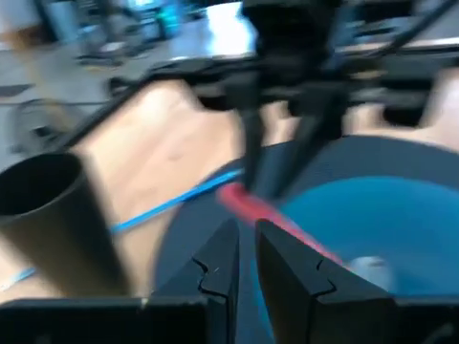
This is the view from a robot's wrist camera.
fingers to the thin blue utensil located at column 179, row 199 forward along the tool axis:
232mm
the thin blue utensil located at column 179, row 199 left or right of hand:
left
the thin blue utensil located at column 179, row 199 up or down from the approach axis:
down
